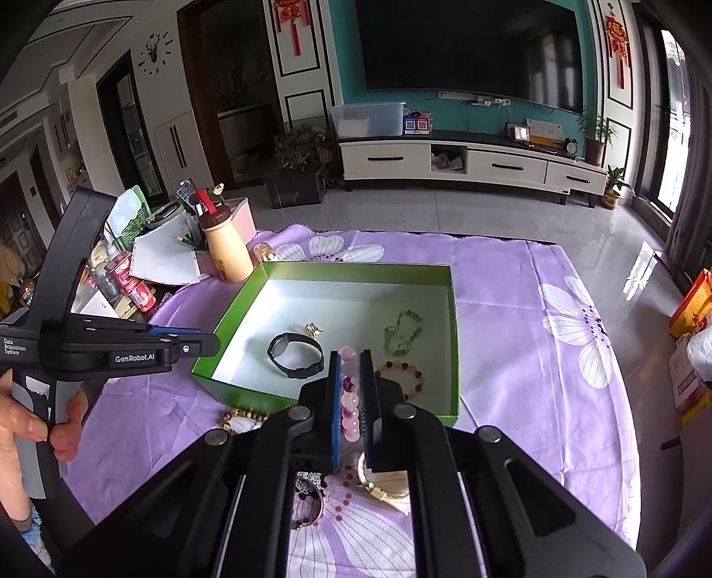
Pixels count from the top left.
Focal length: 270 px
Input: How far away does the spot at (551, 231) sit from the point where this was shot?
(A) 130 cm (B) 62 cm (C) 29 cm
Output: (A) 130 cm
Input: Is the spot at (271, 321) or is the spot at (462, 112) the farther one from the camera?
(A) the spot at (462, 112) (B) the spot at (271, 321)
Output: (A) the spot at (462, 112)
Input: Guess how far the spot at (285, 142) is from the lens.
(A) 176 cm (B) 367 cm
Output: (A) 176 cm
Input: Give me the range from the camera to the spot at (321, 204).
(A) 180 cm (B) 448 cm (C) 284 cm (D) 707 cm
Output: (A) 180 cm
Input: Find the distance between the spot at (211, 111) and the camera.
(A) 124 cm (B) 200 cm
Output: (B) 200 cm
